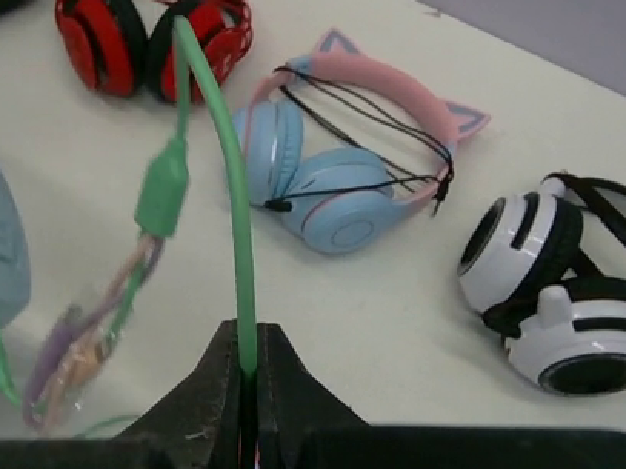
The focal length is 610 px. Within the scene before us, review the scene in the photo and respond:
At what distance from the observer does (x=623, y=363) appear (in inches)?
15.84

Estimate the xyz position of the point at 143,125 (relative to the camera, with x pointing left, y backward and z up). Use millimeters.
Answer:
(148, -517, 95)

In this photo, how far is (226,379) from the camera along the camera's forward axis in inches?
4.05

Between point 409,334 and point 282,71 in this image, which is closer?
point 409,334

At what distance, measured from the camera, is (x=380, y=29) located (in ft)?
2.02

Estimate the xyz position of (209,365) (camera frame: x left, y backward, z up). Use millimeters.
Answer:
(19, -110, -24)

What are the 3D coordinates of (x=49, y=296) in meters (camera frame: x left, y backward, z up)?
(0.195, -0.432, -0.046)

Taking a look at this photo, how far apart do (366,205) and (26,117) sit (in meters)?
0.30

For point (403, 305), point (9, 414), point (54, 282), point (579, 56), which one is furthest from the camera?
point (579, 56)

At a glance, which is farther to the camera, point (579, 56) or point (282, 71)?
point (579, 56)

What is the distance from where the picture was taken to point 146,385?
0.41 m

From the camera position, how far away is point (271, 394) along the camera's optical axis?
0.317ft

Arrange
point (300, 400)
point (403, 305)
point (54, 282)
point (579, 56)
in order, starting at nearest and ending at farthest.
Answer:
point (300, 400) → point (54, 282) → point (403, 305) → point (579, 56)

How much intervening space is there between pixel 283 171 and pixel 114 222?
14.4 centimetres

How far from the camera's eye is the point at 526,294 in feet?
1.36

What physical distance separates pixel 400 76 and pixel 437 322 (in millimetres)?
224

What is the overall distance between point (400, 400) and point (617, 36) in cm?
40.3

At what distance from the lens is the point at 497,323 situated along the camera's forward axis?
0.43 meters

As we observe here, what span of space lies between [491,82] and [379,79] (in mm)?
123

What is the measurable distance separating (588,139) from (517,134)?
0.225 ft

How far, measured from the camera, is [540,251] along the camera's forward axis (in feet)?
1.34

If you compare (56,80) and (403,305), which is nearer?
(403,305)

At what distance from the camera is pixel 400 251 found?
500 mm
